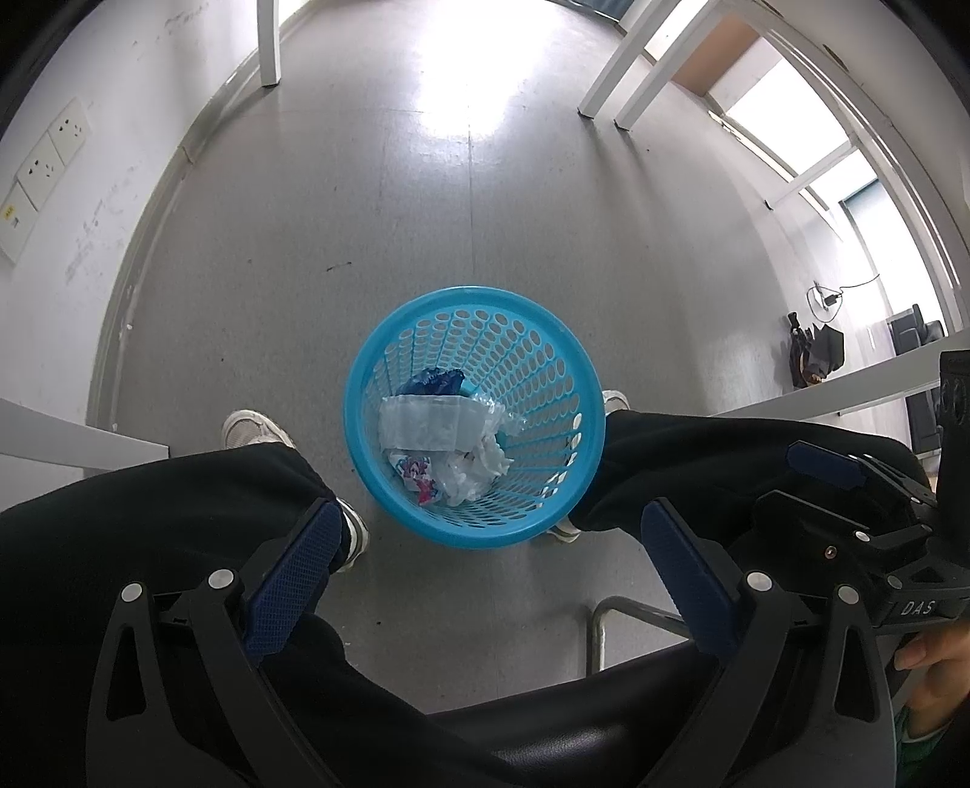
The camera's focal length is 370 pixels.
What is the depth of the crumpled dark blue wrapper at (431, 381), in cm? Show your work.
True size ≈ 7.5 cm
Endpoints: (406, 381), (463, 381)
Size in the image = 463 - 406 = 57 px
Distance from the camera = focal length × true size / size in the image = 370 × 7.5 / 57 = 48.7 cm
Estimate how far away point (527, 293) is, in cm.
68.7
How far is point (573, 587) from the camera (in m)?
0.581
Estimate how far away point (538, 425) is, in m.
0.489
